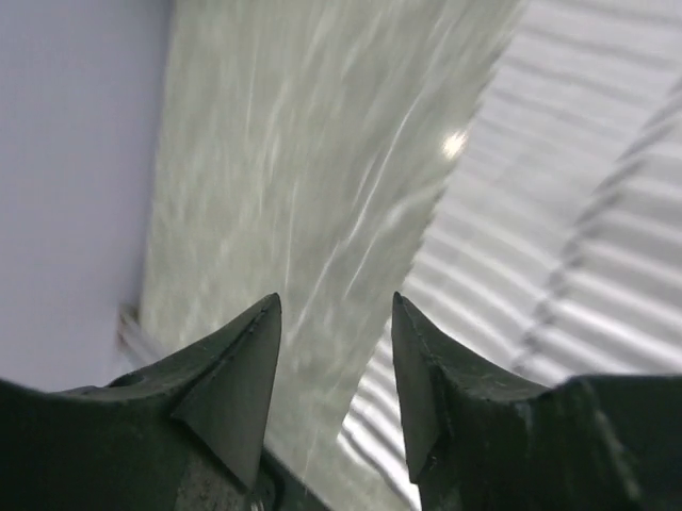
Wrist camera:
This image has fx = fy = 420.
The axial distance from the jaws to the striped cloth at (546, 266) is 7 centimeters.
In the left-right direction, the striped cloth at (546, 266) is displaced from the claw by 12 centimeters to the right.
